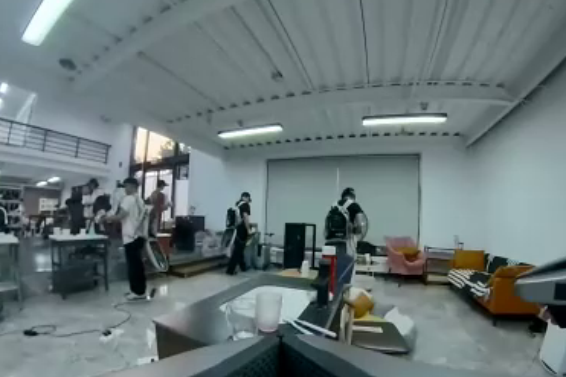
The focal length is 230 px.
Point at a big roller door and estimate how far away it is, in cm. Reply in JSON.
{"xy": [383, 183], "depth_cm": 451.2}
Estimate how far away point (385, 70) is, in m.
2.327
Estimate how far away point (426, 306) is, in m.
2.715
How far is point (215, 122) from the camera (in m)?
3.767
